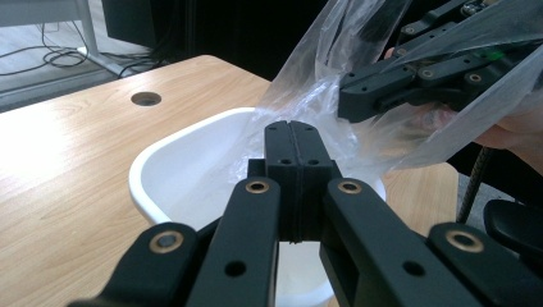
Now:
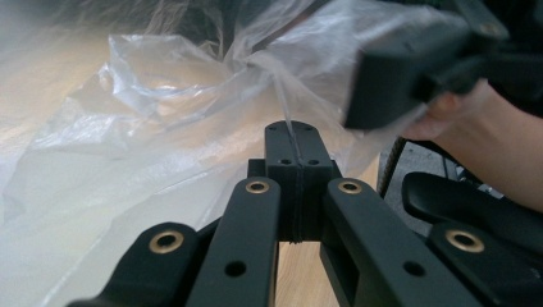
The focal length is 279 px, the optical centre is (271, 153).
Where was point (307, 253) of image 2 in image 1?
hidden
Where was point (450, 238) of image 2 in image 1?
on the gripper
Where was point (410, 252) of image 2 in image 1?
on the gripper
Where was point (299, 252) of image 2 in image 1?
hidden
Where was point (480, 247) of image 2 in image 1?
on the gripper
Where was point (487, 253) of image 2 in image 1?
on the gripper
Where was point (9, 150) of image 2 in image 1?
[144, 136]
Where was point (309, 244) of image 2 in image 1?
hidden
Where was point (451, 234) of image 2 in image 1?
on the gripper
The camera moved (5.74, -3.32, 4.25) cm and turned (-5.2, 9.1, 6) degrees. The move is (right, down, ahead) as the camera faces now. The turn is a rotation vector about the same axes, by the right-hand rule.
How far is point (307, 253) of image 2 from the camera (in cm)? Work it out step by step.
Same point in image 1: hidden, so can't triangulate
Depth by eye ≈ 30.8 cm
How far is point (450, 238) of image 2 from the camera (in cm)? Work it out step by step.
Same point in image 1: it moves with the camera, so can't triangulate
Depth by eye ≈ 5.9 cm
